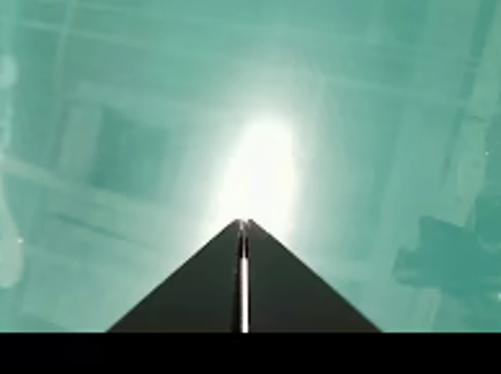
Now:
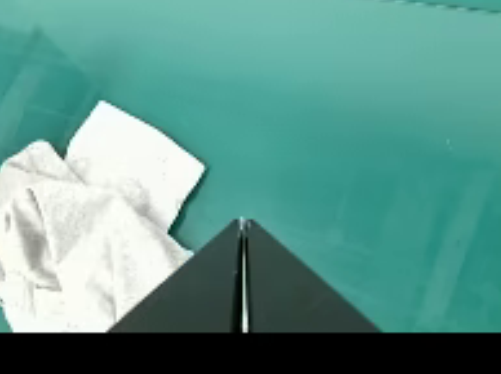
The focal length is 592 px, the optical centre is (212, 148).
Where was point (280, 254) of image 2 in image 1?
on the gripper
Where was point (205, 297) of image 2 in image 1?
on the gripper
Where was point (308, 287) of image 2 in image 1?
on the gripper
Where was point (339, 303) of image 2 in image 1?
on the gripper
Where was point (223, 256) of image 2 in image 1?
on the gripper
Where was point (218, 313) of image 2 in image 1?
on the gripper
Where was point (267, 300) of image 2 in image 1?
on the gripper
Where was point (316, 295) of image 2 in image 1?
on the gripper
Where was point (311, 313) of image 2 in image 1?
on the gripper
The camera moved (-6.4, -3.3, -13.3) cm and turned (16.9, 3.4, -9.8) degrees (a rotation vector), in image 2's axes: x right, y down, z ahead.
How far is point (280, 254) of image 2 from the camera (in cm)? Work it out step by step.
In image 1: it moves with the camera, so can't triangulate
Depth by eye ≈ 13.9 cm
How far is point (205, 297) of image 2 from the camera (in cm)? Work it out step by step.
In image 1: it moves with the camera, so can't triangulate
Depth by eye ≈ 11.7 cm
